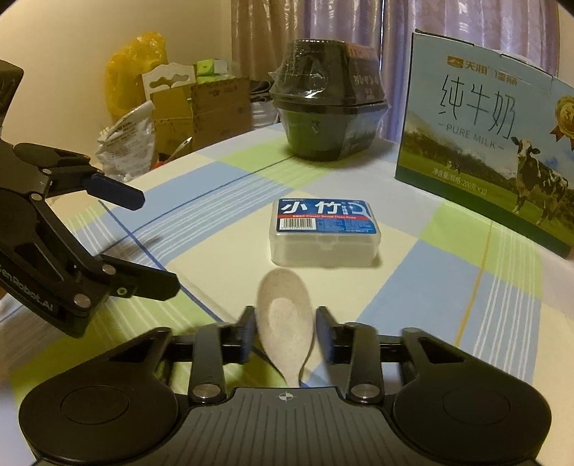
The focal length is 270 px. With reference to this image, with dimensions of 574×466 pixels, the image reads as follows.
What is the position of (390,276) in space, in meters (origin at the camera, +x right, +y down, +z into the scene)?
(0.081, 0.033, 0.202)

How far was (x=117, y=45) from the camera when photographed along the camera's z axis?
1.018 meters

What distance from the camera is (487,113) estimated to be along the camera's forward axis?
21.8cm

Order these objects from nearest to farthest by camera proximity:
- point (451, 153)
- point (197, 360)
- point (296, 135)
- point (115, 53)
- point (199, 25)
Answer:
point (197, 360) < point (451, 153) < point (296, 135) < point (115, 53) < point (199, 25)

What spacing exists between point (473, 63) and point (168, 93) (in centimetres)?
107.5

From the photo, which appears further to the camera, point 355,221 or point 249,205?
point 249,205

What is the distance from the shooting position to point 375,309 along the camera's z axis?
17.6 centimetres

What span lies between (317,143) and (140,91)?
4.007ft

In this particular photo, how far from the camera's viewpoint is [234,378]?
0.443 ft

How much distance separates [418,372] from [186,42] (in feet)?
6.353

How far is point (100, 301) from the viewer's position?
0.092 metres

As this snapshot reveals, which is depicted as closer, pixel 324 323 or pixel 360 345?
pixel 360 345

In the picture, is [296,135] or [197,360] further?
[296,135]

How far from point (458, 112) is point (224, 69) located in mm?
1209

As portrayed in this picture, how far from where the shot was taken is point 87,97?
104.2 cm

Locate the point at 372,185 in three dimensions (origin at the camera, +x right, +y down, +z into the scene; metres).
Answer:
(0.106, -0.059, 0.324)

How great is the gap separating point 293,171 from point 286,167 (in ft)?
0.055

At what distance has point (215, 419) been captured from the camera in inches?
1.78

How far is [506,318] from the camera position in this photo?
0.515ft

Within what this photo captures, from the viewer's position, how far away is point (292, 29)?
3.823ft

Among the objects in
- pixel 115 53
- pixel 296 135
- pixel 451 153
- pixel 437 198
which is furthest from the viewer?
pixel 115 53

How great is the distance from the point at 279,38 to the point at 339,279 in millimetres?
1614

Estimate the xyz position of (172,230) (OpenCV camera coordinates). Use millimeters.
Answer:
(-112, -3, 250)
